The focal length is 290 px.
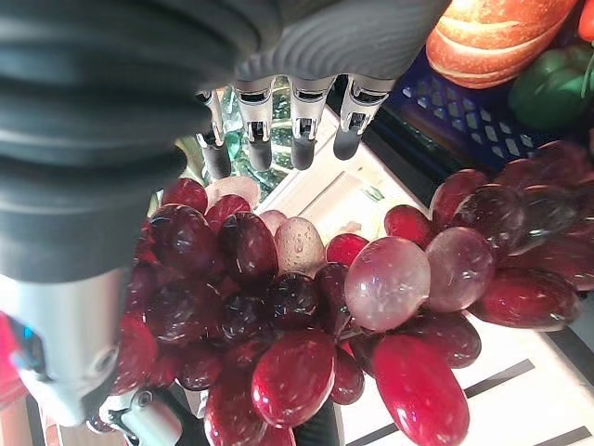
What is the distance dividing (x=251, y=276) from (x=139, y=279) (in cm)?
3.6

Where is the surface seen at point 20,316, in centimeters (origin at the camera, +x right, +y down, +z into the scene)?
(-4.9, 1.5, 5.5)

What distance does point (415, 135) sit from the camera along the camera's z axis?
1.045ft

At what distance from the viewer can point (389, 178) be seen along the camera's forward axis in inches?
10.76

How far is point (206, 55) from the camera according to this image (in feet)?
0.167

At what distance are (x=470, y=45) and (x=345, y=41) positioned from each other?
1.019 ft

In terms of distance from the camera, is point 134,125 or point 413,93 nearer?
point 134,125

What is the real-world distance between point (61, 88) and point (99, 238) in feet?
0.083

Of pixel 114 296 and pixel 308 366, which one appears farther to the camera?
pixel 308 366

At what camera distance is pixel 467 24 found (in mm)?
275

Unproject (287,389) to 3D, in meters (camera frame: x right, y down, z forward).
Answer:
(0.001, 0.043, 0.083)

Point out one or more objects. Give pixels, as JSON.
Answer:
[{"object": "grapes", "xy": [306, 289]}, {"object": "green pepper", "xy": [552, 88]}]

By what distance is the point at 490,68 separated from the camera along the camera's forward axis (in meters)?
0.296

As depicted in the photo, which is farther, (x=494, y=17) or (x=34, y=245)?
(x=494, y=17)

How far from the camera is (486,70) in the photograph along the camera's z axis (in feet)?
0.987

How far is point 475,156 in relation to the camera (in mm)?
321

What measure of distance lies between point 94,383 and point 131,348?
0.017 meters

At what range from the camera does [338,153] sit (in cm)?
17.2
